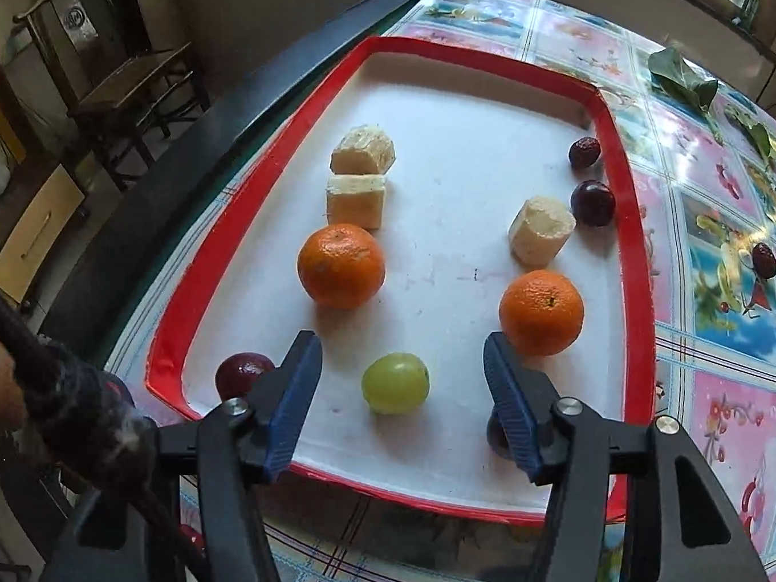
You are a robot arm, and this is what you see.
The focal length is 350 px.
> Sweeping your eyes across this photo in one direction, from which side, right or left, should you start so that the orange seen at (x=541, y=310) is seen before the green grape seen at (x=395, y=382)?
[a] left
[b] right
[b]
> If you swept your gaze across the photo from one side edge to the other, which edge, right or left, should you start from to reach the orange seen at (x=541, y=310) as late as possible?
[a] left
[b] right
[a]
